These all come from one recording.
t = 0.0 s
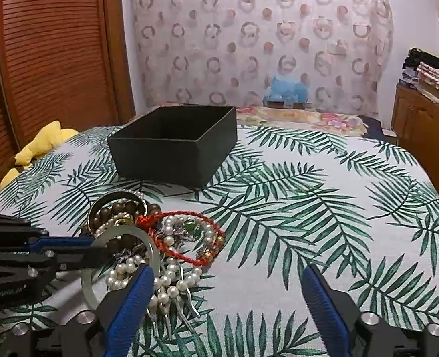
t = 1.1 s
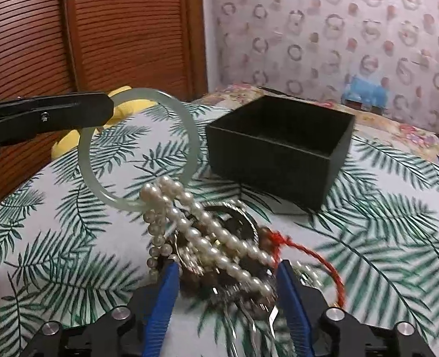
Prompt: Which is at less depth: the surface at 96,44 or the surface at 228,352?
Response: The surface at 228,352 is closer to the camera.

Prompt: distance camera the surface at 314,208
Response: It's 20.9 centimetres away.

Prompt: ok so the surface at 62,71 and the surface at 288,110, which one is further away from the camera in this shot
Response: The surface at 62,71 is the more distant one.

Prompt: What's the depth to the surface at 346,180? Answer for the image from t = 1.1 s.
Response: 24.7 centimetres or so.

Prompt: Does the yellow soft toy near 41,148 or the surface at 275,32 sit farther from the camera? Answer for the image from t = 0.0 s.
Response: The surface at 275,32.

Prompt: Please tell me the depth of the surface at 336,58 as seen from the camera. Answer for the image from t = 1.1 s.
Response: Close to 168.4 centimetres.

